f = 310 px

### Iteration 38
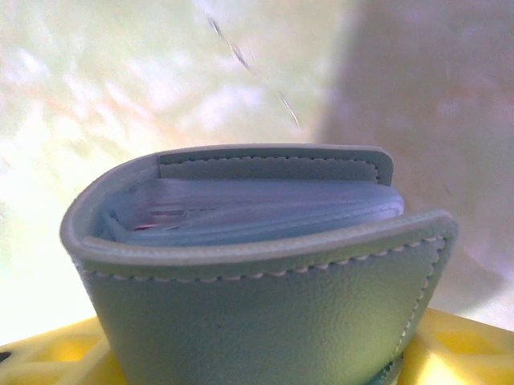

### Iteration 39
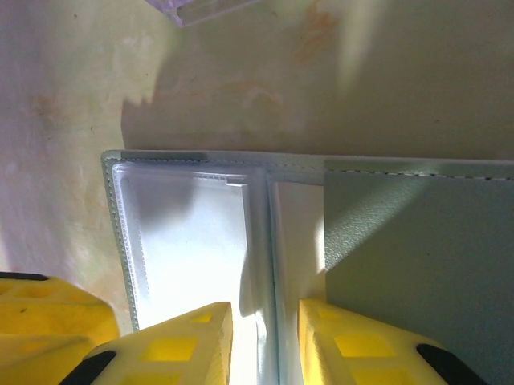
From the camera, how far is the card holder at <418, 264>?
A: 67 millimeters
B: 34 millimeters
A: 67 millimeters

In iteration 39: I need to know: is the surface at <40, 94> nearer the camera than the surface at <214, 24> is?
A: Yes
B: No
B: No

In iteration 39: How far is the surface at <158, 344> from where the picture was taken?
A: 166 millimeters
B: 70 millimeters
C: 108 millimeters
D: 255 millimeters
B: 70 millimeters

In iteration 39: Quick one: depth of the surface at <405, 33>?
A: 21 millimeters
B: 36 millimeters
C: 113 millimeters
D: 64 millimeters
D: 64 millimeters

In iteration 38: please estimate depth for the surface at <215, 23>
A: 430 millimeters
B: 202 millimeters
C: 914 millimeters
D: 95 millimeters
D: 95 millimeters

